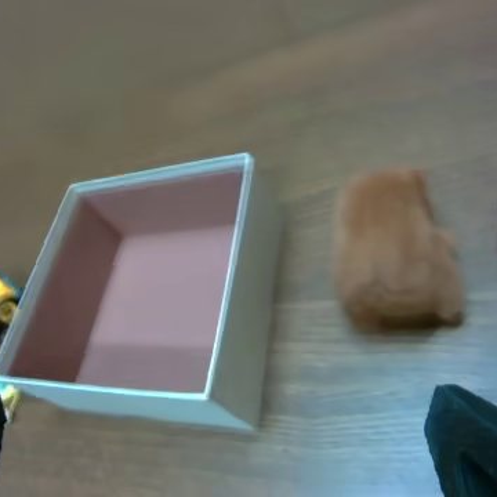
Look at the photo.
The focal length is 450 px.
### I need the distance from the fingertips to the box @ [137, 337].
13.2 in

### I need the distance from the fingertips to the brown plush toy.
8.8 in

